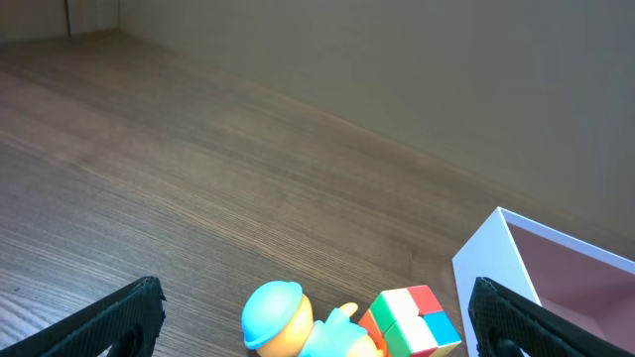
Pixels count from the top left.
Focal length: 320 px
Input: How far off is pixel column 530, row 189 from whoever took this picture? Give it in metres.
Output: About 0.602 metres.
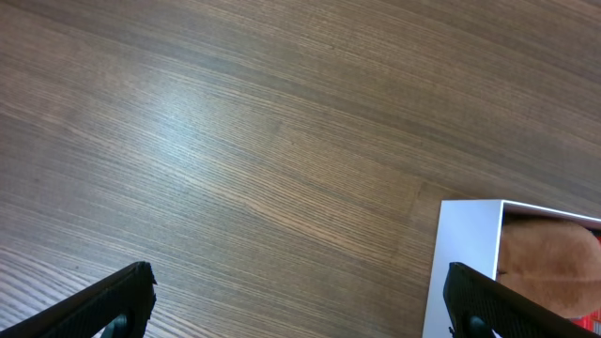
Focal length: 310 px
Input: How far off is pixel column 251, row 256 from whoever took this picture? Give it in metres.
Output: About 0.309 metres.
